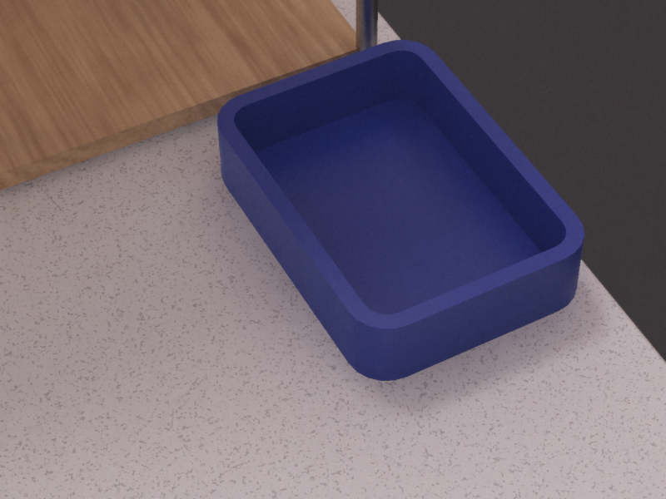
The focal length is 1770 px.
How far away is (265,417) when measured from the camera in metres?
0.670

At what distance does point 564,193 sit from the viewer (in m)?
1.656

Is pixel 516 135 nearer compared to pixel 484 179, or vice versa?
pixel 484 179

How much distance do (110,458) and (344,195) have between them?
6.25 inches

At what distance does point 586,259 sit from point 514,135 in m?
0.172

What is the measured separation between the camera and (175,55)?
791 millimetres

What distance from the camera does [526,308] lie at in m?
0.691

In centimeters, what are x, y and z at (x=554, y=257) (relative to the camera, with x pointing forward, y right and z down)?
(68.1, 8.6, 0.3)

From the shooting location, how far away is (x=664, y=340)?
153.5 centimetres

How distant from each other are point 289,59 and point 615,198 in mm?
908

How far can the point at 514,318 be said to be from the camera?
69.2cm

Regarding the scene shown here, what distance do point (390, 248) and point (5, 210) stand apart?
6.45 inches

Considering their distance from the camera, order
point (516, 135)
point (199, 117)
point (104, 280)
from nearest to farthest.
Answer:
point (104, 280) < point (199, 117) < point (516, 135)

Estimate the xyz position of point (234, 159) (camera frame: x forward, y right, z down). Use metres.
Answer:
(0.727, -0.041, -0.037)

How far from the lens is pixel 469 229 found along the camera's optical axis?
73.1 centimetres

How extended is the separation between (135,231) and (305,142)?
0.086 metres

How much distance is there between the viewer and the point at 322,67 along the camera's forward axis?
75.6 cm

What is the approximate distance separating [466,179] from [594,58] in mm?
1065

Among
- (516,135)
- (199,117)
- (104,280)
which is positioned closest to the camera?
(104,280)

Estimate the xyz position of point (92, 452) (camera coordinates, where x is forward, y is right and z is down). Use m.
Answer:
(0.660, -0.090, 0.076)

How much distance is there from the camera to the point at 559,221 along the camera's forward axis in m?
0.696
